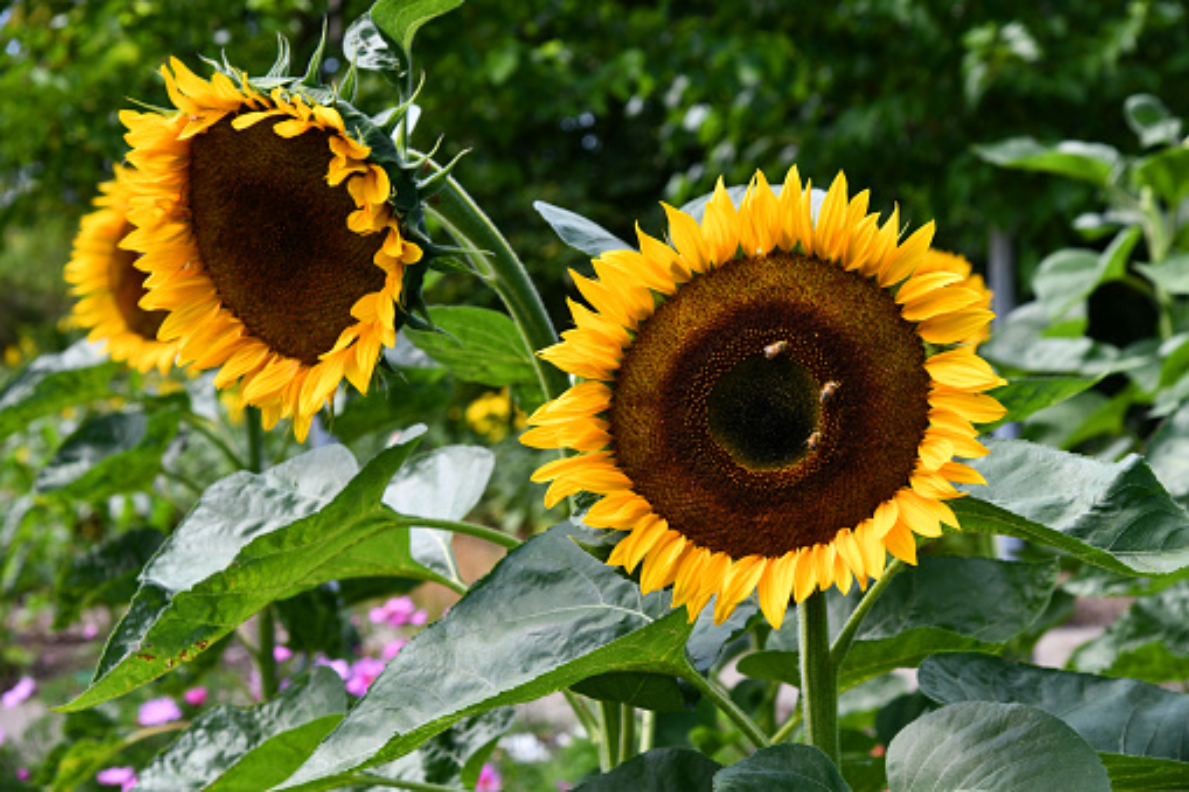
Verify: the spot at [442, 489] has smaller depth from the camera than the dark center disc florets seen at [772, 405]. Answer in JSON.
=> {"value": false}
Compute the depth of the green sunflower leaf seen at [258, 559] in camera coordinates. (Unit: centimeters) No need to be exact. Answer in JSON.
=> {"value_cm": 84}
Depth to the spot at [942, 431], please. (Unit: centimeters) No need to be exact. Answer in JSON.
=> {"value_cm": 77}
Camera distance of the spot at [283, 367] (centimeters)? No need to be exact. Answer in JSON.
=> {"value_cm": 88}
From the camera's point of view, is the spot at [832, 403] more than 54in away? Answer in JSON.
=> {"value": false}
